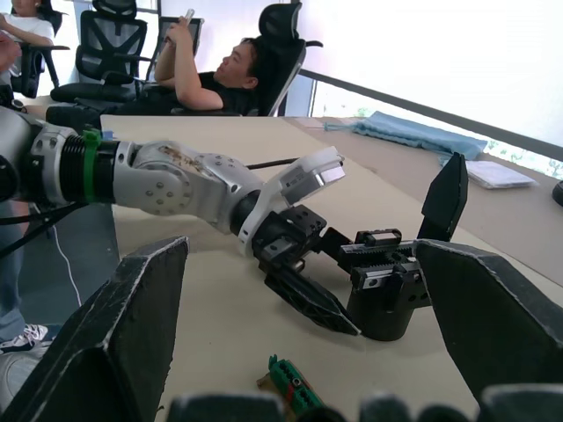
the person @ 210,80 depth estimate (inches) ... 53.3
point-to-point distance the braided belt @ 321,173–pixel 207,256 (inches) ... Not visible.
pixel 176,165 distance from lens (inches) ... 11.1
